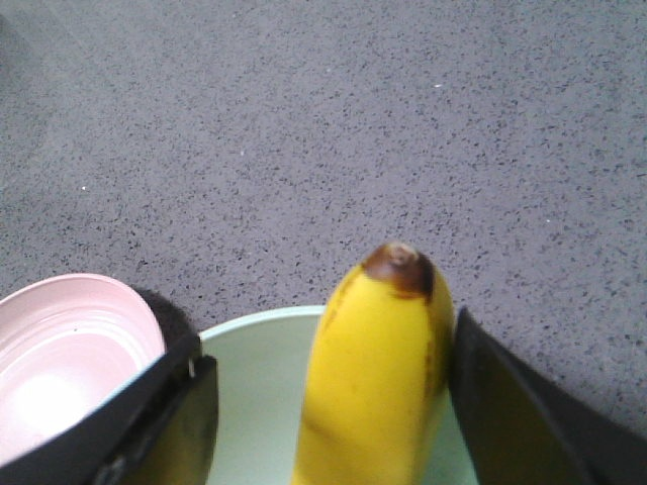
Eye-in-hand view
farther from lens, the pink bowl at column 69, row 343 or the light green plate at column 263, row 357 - The pink bowl.
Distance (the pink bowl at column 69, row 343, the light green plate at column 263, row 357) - 19 centimetres.
